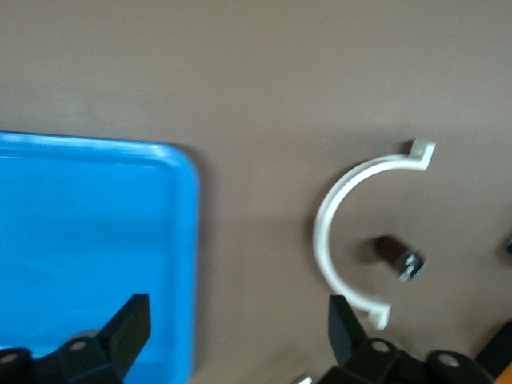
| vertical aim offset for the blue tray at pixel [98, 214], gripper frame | 31 mm up |
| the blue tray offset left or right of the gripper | 149 mm to the left |
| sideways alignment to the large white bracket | 166 mm to the right |
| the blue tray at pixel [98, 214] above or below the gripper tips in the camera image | above |
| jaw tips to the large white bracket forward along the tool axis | 145 mm |
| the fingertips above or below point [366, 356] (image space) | above |
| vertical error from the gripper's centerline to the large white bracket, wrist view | 86 mm up |
